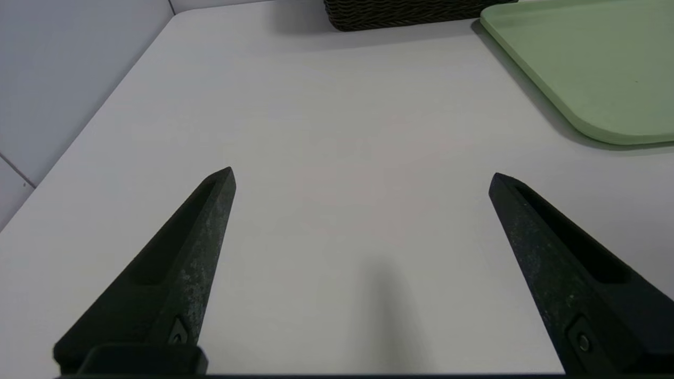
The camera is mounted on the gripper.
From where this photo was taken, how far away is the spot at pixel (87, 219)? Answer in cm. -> It's roughly 24.0 cm from the lens.
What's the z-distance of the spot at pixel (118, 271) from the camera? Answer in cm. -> Around 20.7 cm.
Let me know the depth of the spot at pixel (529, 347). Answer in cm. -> Estimated at 15.6 cm.
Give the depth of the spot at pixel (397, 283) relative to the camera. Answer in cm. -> The camera is 18.5 cm from the spot at pixel (397, 283).
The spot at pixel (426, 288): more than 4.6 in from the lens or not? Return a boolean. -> true
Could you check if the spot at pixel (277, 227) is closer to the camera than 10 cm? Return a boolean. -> false
